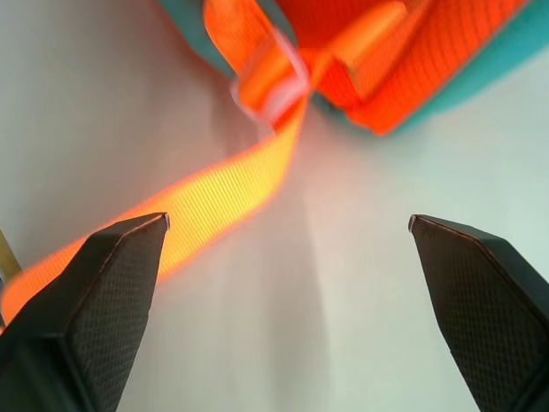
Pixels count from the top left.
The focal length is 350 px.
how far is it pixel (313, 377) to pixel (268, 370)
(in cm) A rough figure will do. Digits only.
2
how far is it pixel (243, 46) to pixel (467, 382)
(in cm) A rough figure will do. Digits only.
13
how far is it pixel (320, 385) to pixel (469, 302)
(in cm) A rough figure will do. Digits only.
8
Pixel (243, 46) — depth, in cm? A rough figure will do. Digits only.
14
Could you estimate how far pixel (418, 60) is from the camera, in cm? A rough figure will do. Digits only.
13
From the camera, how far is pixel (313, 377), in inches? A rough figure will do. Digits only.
5
